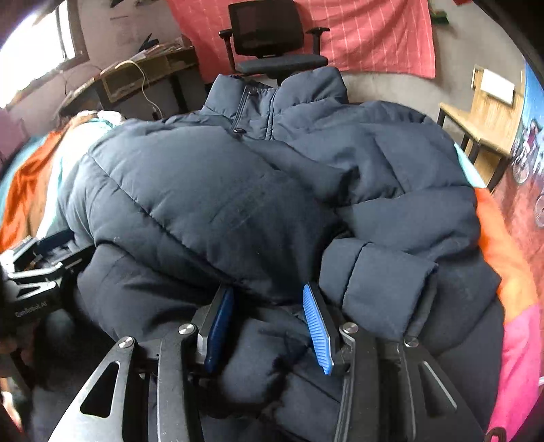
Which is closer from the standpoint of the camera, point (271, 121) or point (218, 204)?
point (218, 204)

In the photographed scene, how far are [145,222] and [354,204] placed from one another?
133mm

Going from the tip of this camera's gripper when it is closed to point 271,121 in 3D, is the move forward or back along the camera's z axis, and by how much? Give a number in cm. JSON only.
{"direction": "forward", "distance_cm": 11.4}

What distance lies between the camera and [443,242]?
9.4 centimetres

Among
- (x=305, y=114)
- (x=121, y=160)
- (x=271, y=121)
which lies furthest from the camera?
(x=271, y=121)

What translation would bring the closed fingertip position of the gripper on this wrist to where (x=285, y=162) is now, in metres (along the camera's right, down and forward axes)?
(0.010, -0.091, 0.017)

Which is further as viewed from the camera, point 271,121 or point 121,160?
point 271,121

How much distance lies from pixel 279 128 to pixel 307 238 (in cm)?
17.1

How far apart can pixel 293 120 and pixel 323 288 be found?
0.638ft

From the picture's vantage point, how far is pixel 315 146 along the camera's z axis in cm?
15.5

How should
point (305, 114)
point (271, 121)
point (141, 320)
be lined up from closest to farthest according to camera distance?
1. point (141, 320)
2. point (305, 114)
3. point (271, 121)

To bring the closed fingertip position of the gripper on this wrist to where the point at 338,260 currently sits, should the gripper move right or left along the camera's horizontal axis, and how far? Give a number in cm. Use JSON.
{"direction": "right", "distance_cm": 3.6}

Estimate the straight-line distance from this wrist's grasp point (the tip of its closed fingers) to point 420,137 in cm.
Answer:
17.9

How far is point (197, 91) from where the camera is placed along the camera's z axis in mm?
1383

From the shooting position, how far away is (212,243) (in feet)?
0.332

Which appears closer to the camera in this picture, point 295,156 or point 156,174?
point 156,174

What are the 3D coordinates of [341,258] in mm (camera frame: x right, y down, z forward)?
(39, 12, 108)

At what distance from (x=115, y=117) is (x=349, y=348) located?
78.5 cm

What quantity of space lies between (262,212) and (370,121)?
0.527ft

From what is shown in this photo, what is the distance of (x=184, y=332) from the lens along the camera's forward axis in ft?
0.234

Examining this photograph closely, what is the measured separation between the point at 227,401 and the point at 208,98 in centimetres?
39.3

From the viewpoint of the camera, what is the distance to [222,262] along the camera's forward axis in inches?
3.99

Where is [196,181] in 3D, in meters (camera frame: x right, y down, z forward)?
(-0.041, -0.030, 0.109)

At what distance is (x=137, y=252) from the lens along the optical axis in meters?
0.106

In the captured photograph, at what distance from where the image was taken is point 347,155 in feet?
0.469

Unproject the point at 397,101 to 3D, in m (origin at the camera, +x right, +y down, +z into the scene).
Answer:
(1.042, -1.090, 1.192)

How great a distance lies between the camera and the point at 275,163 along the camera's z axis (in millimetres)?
148
